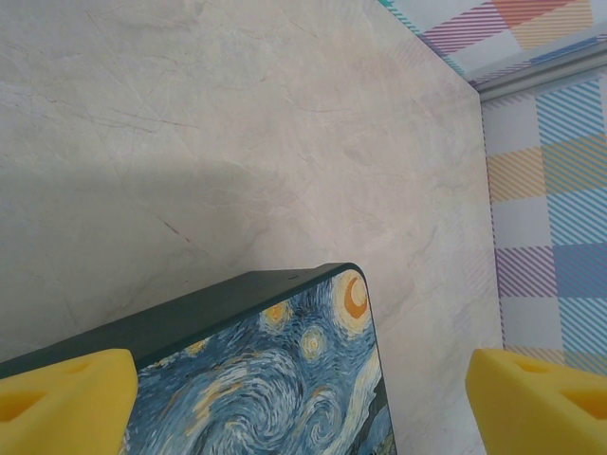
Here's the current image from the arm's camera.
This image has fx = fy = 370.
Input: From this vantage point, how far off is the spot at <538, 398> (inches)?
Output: 2.7 inches
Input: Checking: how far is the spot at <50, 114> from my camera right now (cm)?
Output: 16.0 centimetres
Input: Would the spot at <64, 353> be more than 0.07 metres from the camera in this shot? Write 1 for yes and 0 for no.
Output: 1
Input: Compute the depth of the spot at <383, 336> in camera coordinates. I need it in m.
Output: 0.342 metres
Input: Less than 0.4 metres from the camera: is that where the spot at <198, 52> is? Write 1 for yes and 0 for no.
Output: 1
